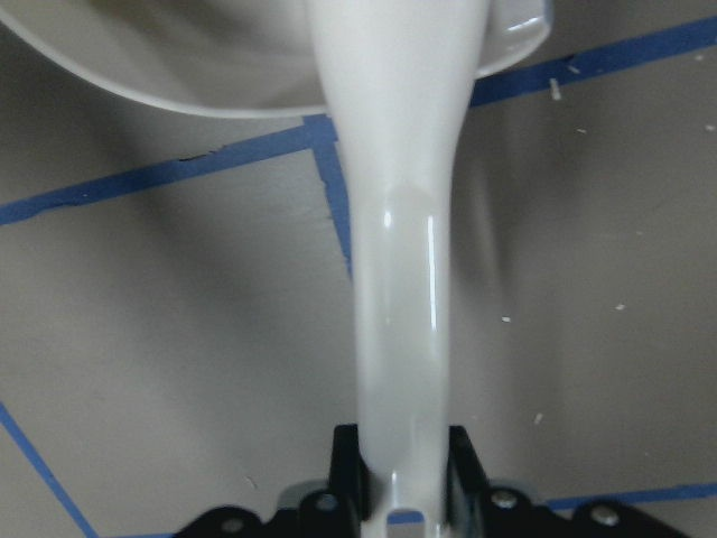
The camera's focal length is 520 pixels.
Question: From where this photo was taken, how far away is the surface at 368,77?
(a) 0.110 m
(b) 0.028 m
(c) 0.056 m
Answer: a

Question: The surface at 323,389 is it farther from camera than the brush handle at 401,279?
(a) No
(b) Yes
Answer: b

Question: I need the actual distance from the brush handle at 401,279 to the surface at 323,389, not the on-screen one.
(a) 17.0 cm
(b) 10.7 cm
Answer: a

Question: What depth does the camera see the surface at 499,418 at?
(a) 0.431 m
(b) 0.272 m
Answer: b

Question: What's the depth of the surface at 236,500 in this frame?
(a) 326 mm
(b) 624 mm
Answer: a

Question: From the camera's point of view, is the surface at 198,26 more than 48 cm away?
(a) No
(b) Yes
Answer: a

